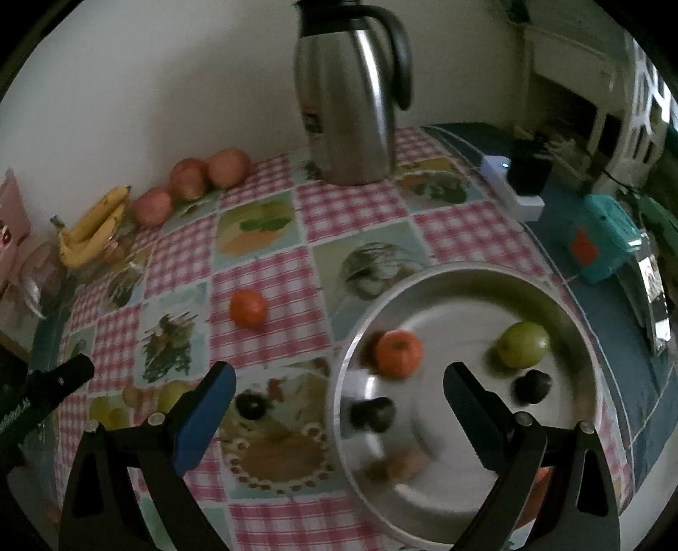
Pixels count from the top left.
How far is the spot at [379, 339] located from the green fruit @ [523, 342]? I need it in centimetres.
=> 11.8 cm.
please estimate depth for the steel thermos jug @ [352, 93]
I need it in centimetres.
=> 23.3 cm.
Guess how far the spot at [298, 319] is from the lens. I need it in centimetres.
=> 24.0 cm.
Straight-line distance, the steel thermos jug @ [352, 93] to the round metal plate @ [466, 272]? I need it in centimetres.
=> 23.1 cm.
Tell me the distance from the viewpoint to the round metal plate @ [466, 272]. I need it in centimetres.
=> 20.4 cm.
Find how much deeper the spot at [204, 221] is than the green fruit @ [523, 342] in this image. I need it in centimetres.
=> 18.6 cm.
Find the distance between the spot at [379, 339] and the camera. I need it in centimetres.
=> 20.2 cm.
